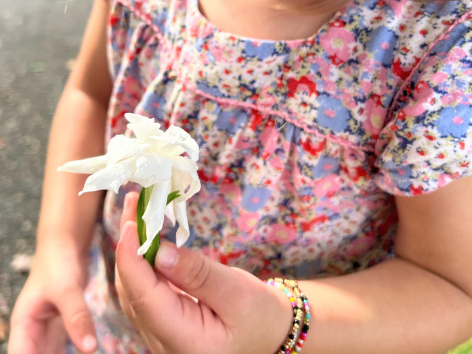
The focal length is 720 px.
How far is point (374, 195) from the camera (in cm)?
37.2
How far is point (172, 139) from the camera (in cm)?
25.4
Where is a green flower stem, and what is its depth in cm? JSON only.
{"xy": [142, 225], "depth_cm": 28.3}
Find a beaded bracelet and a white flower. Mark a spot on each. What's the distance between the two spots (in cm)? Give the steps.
Beaded bracelet: pixel (292, 334), depth ~ 33.5 cm
White flower: pixel (147, 171), depth ~ 25.2 cm
Gap in the image plane ~ 9.5 cm
Depth gap = 33.5 - 25.2 = 8.3 cm
Total distance = sqrt(gap in the image plane**2 + depth gap**2) = sqrt(9.5**2 + 8.3**2) = 12.6 cm
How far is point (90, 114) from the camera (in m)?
0.47
